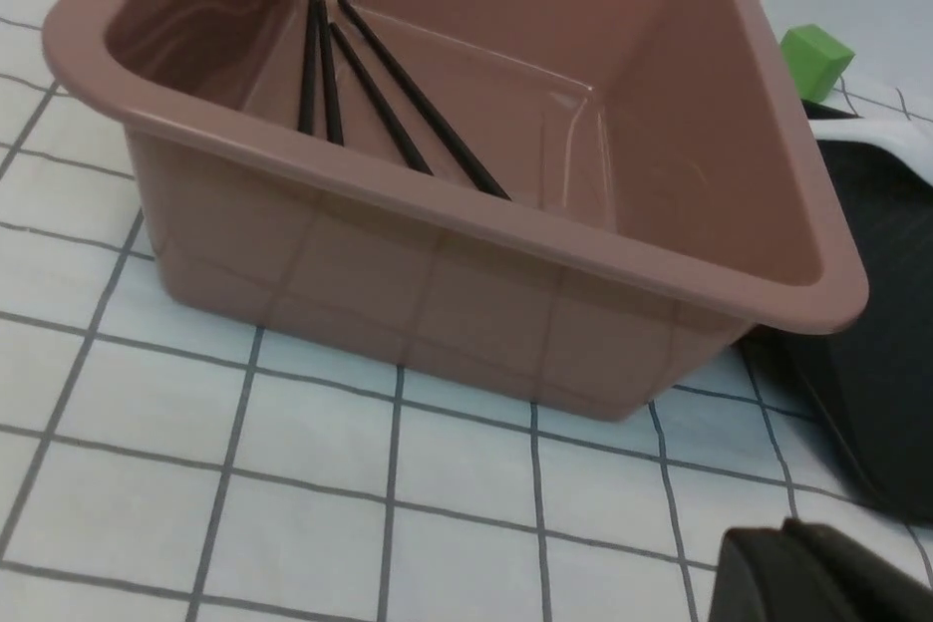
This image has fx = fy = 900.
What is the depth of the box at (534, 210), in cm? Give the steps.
Actual size ≈ 20.7 cm
Edges: (144, 210), (841, 210)
Size in pixels = 841 − 144 = 697 px
Depth = focal length × actual size ÷ size in pixels = 900 × 20.7 ÷ 697 = 26.7 cm
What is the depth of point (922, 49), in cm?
62.0
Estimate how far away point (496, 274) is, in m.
0.247
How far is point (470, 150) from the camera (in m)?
0.407
